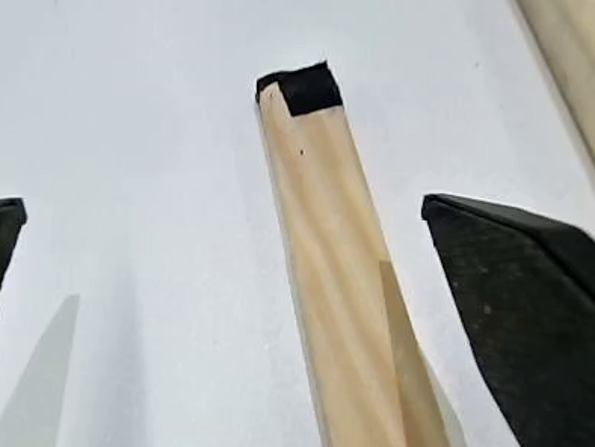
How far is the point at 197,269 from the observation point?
136 millimetres

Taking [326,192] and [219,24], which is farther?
[219,24]

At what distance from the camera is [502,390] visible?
8.0cm

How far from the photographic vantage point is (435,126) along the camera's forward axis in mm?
152

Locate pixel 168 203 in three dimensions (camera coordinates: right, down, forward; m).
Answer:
(-0.042, -0.007, 0.145)

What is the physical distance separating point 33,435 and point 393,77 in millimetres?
154

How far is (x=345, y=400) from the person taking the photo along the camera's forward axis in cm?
10.7

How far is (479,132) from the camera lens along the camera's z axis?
15.1cm

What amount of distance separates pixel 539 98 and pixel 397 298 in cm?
8.8

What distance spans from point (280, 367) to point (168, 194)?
6.5 cm

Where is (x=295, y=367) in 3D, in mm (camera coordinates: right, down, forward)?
(-1, 38, 123)

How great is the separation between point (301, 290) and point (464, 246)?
4.4cm

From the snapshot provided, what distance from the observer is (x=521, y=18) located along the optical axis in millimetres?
165

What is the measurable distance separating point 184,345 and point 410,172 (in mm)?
85

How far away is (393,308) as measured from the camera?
116 millimetres

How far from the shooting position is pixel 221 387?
12.3 centimetres

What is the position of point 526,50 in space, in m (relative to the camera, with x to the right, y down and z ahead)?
(0.077, -0.059, 0.160)

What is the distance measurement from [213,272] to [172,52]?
9.2cm

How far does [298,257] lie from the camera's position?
4.73 inches
